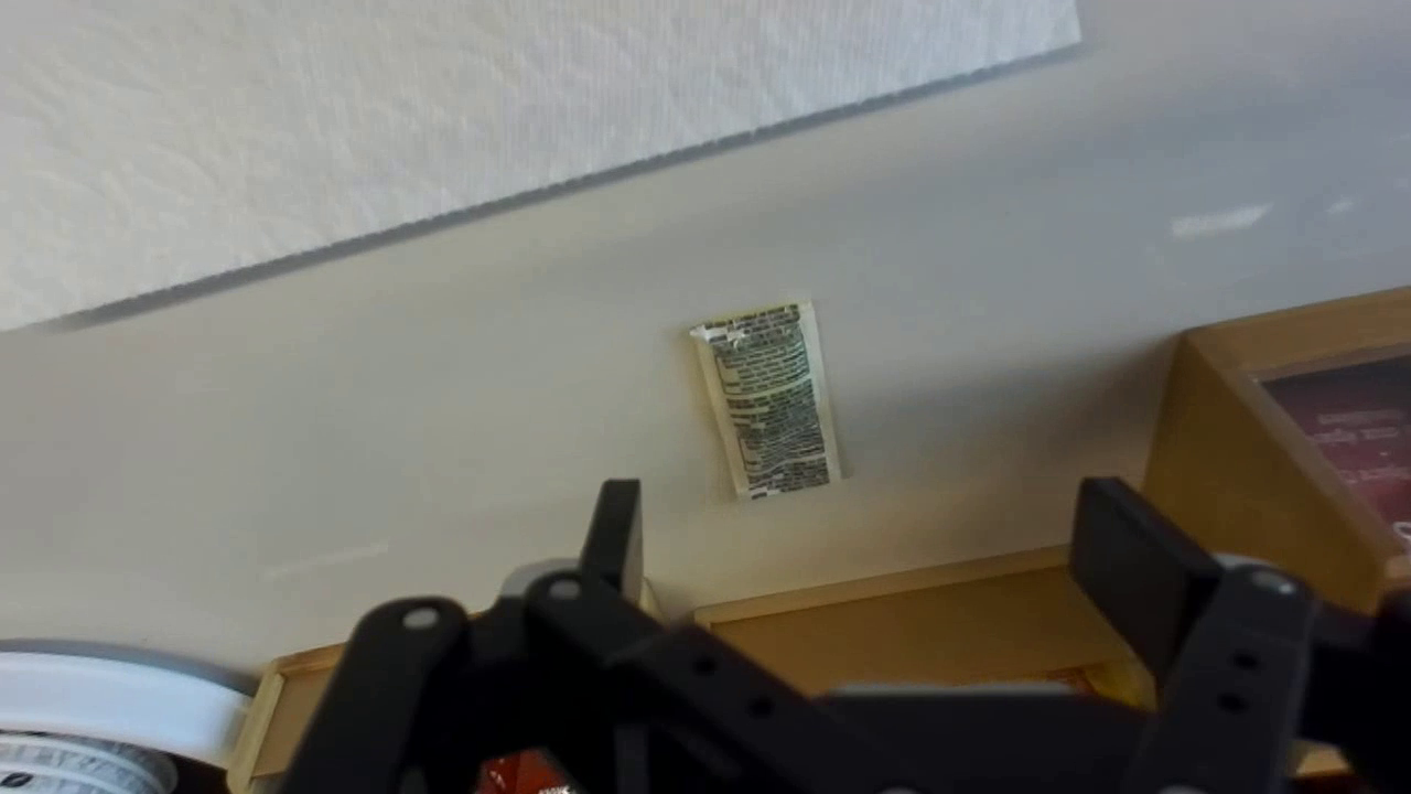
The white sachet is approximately 3.6 centimetres in width.
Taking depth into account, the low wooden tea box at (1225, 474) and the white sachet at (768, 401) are 13.8 centimetres apart.
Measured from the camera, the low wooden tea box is 24.3 centimetres away.
